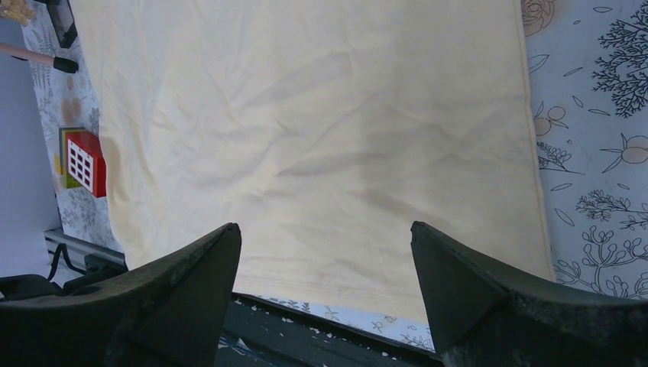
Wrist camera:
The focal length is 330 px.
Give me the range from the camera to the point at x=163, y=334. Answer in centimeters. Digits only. 8.0
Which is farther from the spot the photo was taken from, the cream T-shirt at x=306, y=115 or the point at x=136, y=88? point at x=136, y=88
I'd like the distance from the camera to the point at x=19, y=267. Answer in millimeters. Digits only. 684
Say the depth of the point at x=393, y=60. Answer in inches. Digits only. 9.3
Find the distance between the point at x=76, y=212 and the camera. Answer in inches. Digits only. 23.5
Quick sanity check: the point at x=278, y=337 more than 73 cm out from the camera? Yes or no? no
